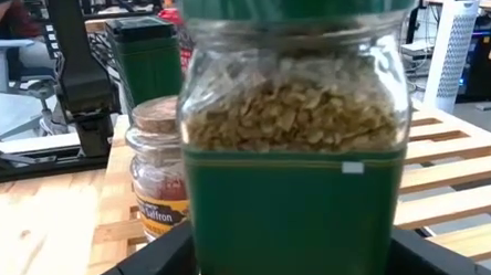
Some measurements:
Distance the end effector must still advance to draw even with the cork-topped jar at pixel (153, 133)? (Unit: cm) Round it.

4 centimetres

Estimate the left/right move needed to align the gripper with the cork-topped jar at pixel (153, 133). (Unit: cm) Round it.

Left: 5 centimetres

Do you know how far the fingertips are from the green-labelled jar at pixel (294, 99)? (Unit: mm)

55 millimetres

